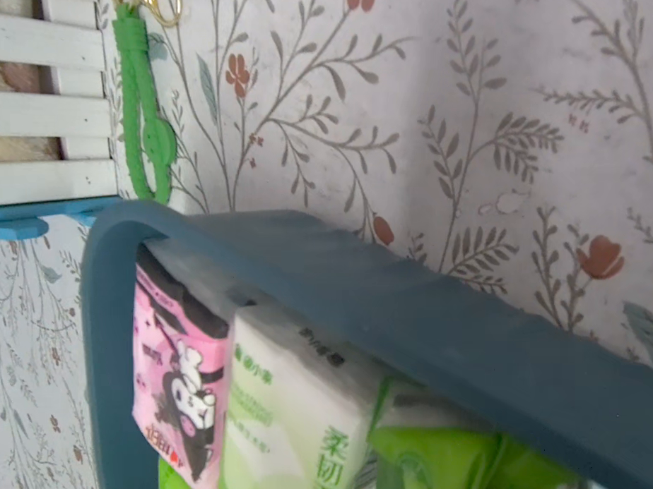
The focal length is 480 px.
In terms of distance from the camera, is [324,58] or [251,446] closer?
[251,446]

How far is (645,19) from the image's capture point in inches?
4.02

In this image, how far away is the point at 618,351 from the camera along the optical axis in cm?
11.8

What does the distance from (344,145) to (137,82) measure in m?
0.134

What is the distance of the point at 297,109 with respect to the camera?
19.7 centimetres

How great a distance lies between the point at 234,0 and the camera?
0.695 feet

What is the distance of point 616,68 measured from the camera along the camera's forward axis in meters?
0.108

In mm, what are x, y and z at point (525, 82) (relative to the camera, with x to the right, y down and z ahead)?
(57, -43, 127)

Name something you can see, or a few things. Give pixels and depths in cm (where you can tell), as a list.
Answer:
- green pack (445, 460)
- green-and-white pack (290, 453): 13.3 cm

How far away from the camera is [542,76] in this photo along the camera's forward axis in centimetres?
12.3

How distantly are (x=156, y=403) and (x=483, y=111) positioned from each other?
14.2 cm

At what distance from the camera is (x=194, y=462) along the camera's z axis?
0.172 meters

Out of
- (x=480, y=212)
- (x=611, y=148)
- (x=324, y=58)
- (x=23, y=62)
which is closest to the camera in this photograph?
(x=611, y=148)

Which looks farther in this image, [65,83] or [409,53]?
[65,83]

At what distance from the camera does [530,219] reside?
13.3cm

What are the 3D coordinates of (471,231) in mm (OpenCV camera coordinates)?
(47, -4, 148)

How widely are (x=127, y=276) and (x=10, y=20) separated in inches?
6.00
